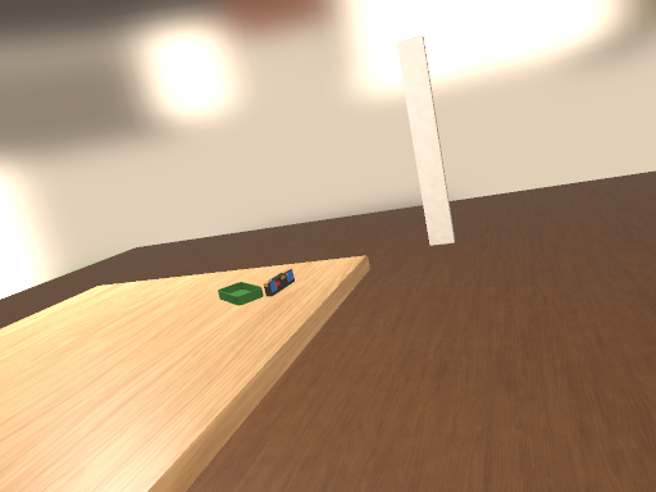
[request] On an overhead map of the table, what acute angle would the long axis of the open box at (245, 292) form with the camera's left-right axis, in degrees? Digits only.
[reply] 54
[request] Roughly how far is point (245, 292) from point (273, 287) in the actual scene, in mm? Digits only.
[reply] 72
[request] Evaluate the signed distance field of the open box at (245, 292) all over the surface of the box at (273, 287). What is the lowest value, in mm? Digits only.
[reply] 7
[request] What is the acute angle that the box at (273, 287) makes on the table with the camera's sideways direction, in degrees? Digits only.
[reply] 63
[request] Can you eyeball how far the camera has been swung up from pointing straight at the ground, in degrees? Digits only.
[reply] 78
